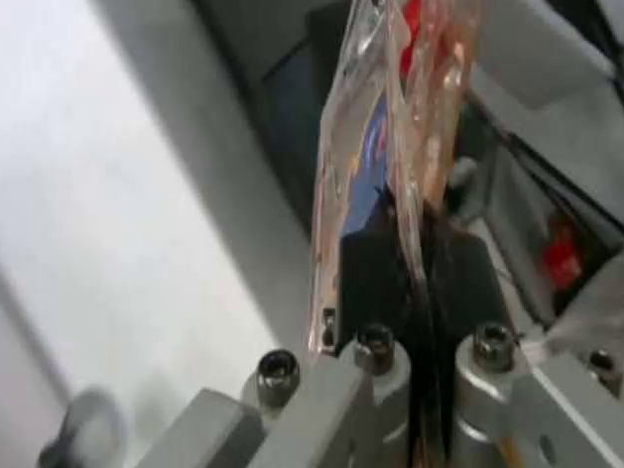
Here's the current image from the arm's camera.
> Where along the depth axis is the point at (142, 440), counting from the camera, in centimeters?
111.2 cm
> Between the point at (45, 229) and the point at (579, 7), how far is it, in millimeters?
1592 mm
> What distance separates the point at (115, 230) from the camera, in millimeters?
965 mm
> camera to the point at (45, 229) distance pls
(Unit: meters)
1.042 m
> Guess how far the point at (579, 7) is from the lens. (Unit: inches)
59.1 in
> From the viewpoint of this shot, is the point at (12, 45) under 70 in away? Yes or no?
yes
